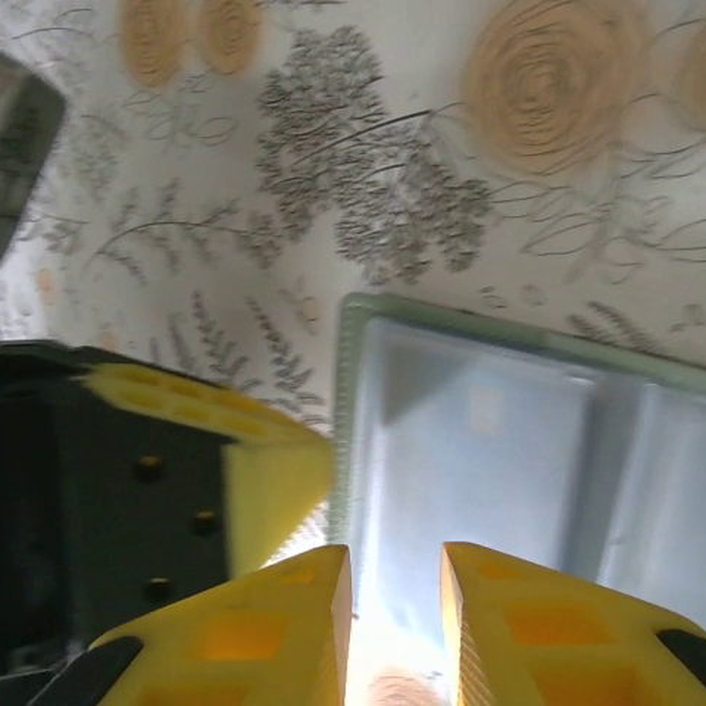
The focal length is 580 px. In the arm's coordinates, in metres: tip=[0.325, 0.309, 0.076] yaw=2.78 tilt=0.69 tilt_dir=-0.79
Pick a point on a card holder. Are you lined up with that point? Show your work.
Card holder: pixel (621, 471)
Spot straight below the gripper: (532, 467)
Error right in the picture: about 0.021 m
Error up in the picture: about 0.004 m
Picture right, in the arm's axes = (cos(yaw), sin(yaw)) = (cos(2.78), sin(2.78)) = (-0.935, 0.354)
Picture up, in the arm's axes = (-sin(yaw), cos(yaw)) = (-0.354, -0.935)
Move = error right * picture right + error up * picture up = 0.021 * (-0.935, 0.354) + 0.004 * (-0.354, -0.935) = (-0.021, 0.004) m
New position = tip + move = (0.325, 0.309) + (-0.021, 0.004) = (0.304, 0.313) m
Distance to move = sqrt((-0.021)^2 + 0.004^2) = 0.021 m
Lined up (within 0.02 m)? 0.021 >= 0.02, so no
